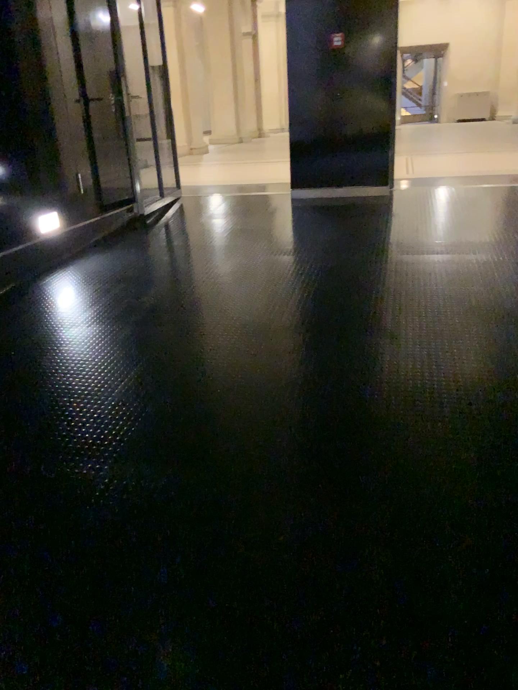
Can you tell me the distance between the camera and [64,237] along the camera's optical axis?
4.56 meters

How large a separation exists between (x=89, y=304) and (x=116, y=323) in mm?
397

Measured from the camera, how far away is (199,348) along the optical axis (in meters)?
2.94

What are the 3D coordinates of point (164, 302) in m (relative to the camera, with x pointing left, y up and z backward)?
(0.58, 0.22, -3.60)

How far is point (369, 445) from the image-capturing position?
6.86 ft

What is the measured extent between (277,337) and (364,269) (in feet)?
3.75

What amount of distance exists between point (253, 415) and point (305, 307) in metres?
1.15

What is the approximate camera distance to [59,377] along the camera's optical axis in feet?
8.94

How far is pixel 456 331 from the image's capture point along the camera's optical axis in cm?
293

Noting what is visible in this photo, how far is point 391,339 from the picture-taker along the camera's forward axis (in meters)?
2.87

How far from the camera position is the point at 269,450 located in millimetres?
2111

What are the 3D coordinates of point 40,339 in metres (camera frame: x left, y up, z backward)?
(1.18, -0.01, -3.12)

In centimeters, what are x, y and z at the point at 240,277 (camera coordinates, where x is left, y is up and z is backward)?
(12, 41, -389)

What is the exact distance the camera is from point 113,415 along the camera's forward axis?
7.89 ft

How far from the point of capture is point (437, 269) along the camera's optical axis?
376 centimetres

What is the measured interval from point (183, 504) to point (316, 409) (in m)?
0.71
